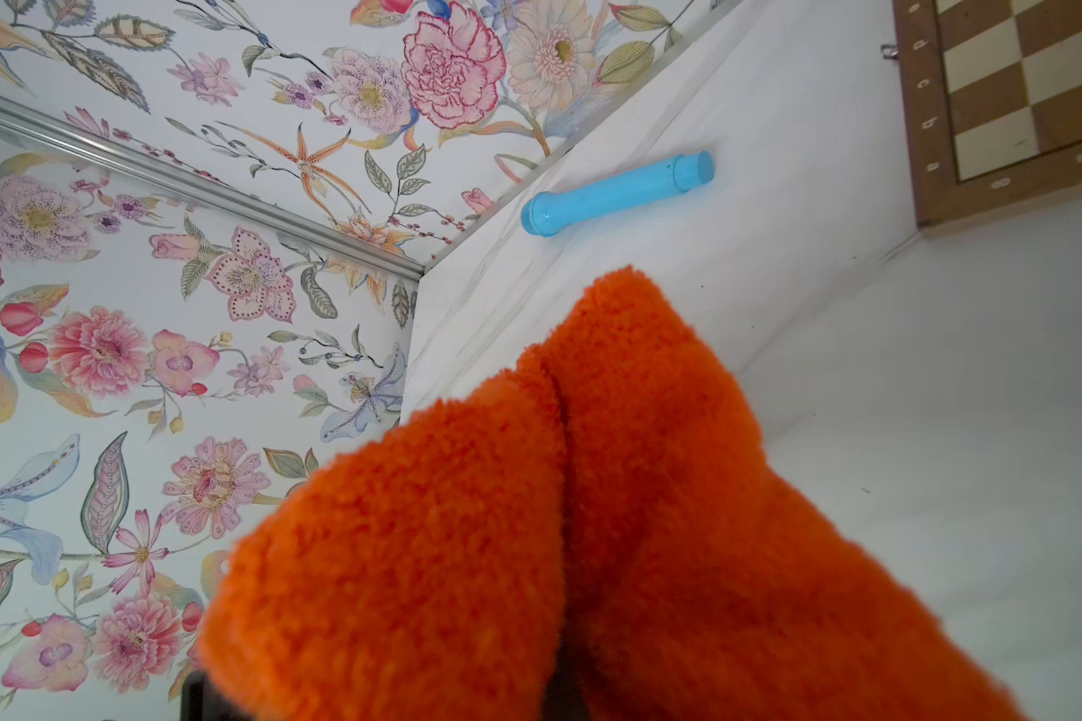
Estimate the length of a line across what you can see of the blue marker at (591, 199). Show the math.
True span ≈ 21.4 cm
Edges: (522, 222), (712, 160)
Apparent span = √((712 − 522)² + (222 − 160)²) = 200 px
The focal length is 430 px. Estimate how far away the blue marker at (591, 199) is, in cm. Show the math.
Depth = focal length × true span / apparent span = 430 × 21.4 / 200 = 46.0 cm
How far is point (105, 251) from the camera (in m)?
0.701
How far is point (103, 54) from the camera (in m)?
0.559
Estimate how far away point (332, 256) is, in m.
0.908
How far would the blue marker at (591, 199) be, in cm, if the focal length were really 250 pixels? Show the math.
Depth = focal length × true span / apparent span = 250 × 21.4 / 200 = 26.8 cm
